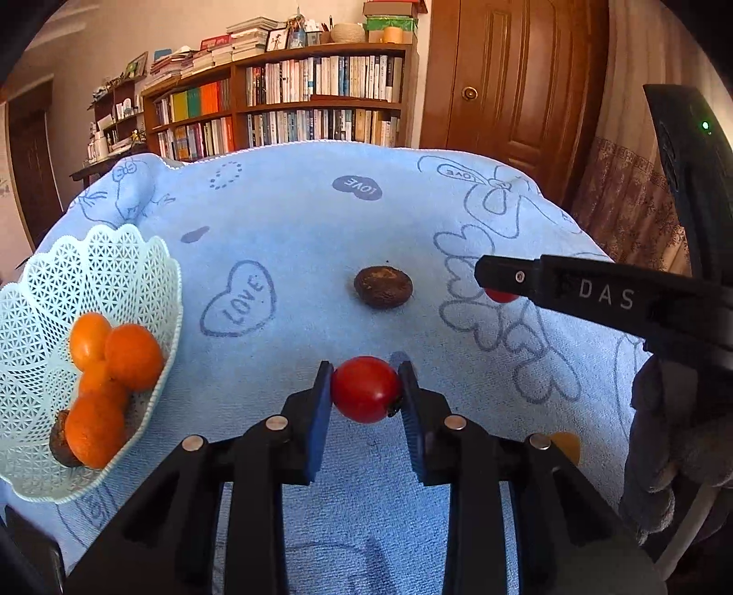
Pick the farther one: the point at <309, 335> or the small glossy red cherry tomato near <365, 389>. The more distant is the point at <309, 335>.
Pick the farther one: the wrinkled dark brown round fruit near <382, 286> or the pale blue LOVE-printed towel near <293, 214>. The more distant is the pale blue LOVE-printed towel.
Pick the farther one: the point at <509, 289> or the point at <259, 256>. The more distant is the point at <259, 256>.
Pick the farther one: the point at <332, 529> or the point at <394, 203>. The more distant is the point at <394, 203>.
What depth would a depth sensor at the camera report for the point at <369, 523>, in centimeters? About 10.1 centimeters from the camera.
What's the distance from my viewpoint to the point at <400, 485>, in centimeters? Around 11.6 centimeters.
Determine the distance from the small glossy red cherry tomato near <365, 389> to the wrinkled dark brown round fruit near <382, 286>. I need it in centimeters. Somewhere around 10.0 centimeters.
Estimate, in the real 3D scene, the distance from the point at <509, 289> to the pale blue LOVE-printed towel near <293, 214>. I need it in centimeters. Roughly 23.8 centimeters.
